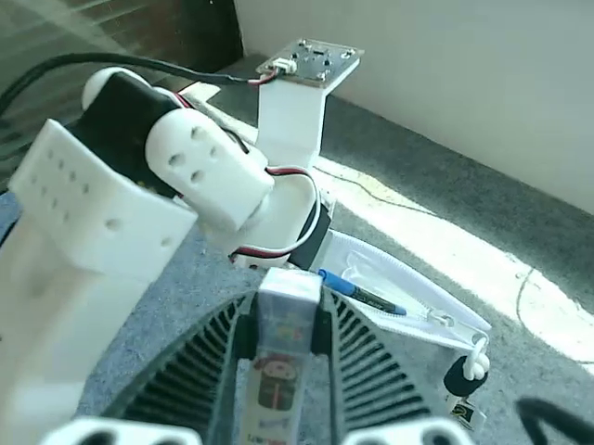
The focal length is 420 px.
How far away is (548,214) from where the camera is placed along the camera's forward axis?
1.583ft

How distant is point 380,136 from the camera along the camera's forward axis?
59.6cm

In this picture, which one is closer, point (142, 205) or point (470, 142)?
point (142, 205)

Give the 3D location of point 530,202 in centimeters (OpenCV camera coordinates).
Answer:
(26.3, -2.4, 49.6)

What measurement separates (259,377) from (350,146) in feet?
1.62

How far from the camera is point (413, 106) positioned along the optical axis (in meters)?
0.57

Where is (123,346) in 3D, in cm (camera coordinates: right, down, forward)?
(-18.6, 12.5, 42.4)

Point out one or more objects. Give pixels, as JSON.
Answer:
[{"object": "pouch", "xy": [409, 302]}, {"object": "blue pen", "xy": [357, 292]}]

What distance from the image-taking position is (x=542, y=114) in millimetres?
450

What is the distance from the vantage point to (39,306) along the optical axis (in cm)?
13.5

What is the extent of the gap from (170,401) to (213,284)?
388mm

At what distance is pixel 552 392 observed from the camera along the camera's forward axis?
0.36 metres

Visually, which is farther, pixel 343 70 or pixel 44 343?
pixel 343 70

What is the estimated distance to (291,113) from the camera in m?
0.20

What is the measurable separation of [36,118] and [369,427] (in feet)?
2.43

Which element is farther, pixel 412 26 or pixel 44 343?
pixel 412 26

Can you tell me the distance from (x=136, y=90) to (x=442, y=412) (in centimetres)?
12.4

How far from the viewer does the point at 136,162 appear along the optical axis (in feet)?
0.42
